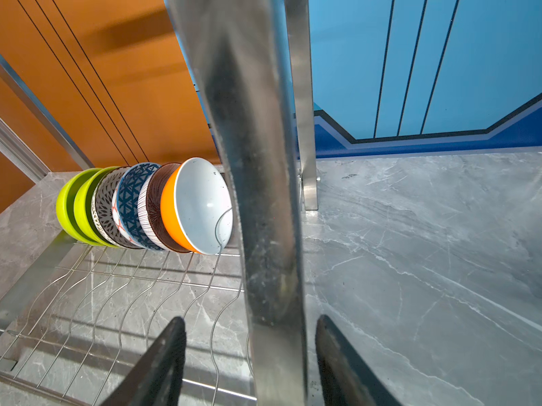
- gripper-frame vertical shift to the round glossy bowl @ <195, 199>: Down 4.6 centimeters
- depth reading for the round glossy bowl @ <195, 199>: 29.8 centimeters
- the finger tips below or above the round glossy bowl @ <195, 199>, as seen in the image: Below
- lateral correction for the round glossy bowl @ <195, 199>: Left
